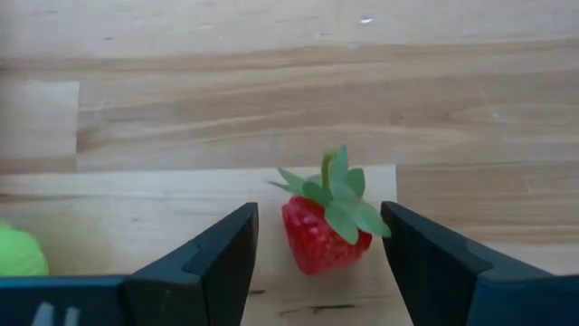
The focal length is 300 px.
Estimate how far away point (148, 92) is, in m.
0.139
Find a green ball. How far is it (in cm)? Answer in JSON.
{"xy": [23, 261], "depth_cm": 11.0}
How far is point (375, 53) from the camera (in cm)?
13.0
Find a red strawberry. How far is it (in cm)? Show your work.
Location: (322, 250)
Endpoints: (284, 223), (352, 262)
Size in the image = sqrt((352 - 284)^2 + (262 - 223)^2) = 78 px
Physical size: about 2.6 cm
Distance from the camera = focal length * physical size / size in the image = 300 * 2.6 / 78 = 10.0 cm
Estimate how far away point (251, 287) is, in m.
0.126
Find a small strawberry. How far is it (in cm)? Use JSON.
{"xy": [330, 221], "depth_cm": 9.1}
